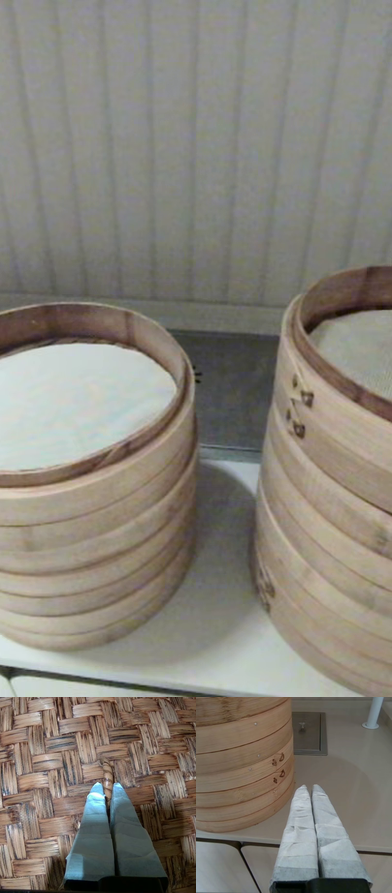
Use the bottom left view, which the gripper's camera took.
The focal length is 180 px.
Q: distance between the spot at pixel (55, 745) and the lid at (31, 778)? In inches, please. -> 1.3
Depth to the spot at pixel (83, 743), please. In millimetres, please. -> 141
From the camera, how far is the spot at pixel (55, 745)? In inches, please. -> 5.5
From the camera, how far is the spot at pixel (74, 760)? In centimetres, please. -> 13.9
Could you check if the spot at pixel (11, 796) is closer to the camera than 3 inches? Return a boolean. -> false
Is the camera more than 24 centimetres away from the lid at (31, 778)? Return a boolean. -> false
